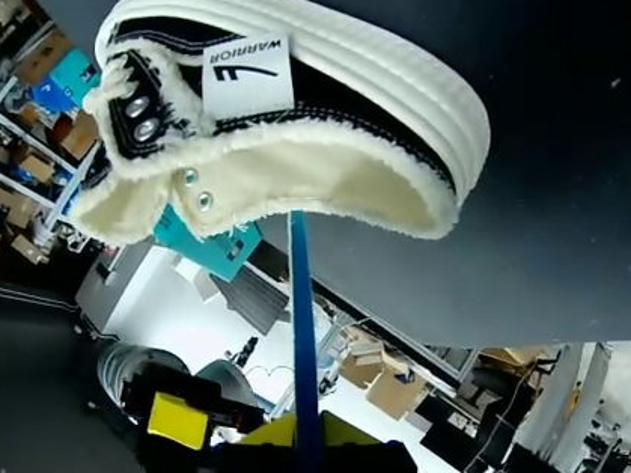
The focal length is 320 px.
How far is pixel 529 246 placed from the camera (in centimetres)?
15.7

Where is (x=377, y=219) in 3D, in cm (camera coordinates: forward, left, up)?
(15.3, -3.0, 0.9)

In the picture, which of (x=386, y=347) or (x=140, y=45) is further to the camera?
(x=386, y=347)

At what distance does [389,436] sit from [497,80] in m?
3.21

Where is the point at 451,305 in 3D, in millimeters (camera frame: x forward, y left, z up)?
(331, -155, -73)

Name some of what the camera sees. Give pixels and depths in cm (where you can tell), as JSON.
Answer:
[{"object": "insole", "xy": [300, 344]}, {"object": "shoe", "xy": [298, 133], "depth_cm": 10.5}]

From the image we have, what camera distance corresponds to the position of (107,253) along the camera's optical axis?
3313 millimetres

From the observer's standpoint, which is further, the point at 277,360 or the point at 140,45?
the point at 277,360

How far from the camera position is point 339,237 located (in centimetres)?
40.3

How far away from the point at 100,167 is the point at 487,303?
1.000 feet

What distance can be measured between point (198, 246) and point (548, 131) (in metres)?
0.53

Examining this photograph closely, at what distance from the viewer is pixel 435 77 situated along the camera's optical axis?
0.337 ft

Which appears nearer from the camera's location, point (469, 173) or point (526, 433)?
point (469, 173)

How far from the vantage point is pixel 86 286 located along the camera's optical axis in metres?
3.38

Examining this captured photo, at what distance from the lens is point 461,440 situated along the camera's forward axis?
2236 millimetres

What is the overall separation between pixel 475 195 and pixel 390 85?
90 millimetres

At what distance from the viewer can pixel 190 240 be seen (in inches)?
19.68

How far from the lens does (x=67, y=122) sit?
2.03m
